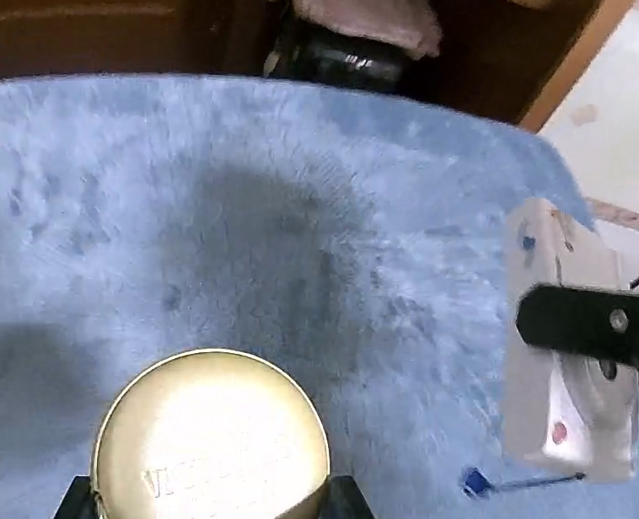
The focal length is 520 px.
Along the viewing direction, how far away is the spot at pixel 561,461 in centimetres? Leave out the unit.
14.7
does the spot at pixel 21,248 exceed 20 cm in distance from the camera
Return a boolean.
true
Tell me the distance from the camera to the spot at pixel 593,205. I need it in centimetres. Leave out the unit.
96.7
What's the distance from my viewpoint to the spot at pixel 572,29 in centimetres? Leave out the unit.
59.5
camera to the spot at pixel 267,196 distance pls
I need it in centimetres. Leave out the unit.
31.6
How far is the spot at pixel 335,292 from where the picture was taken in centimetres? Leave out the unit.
29.4
